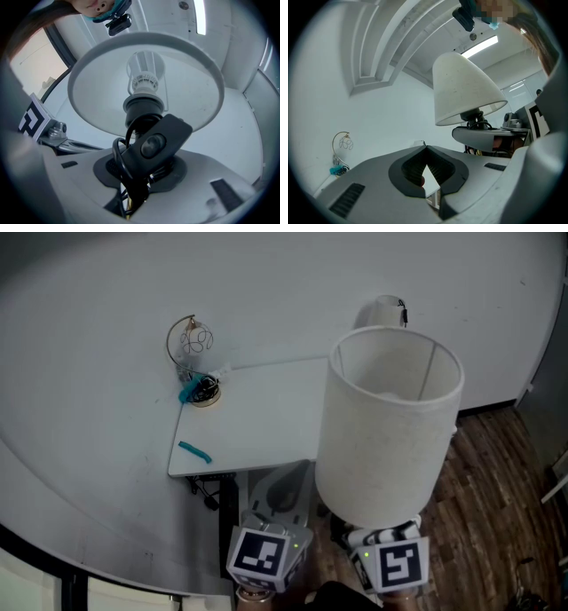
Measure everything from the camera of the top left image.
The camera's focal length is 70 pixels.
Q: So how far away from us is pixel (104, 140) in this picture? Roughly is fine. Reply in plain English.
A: 25 inches from the camera.
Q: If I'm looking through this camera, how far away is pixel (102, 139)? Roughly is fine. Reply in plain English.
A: Its depth is about 25 inches.
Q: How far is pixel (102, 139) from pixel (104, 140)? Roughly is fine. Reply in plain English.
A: Best guess: 1 inch.
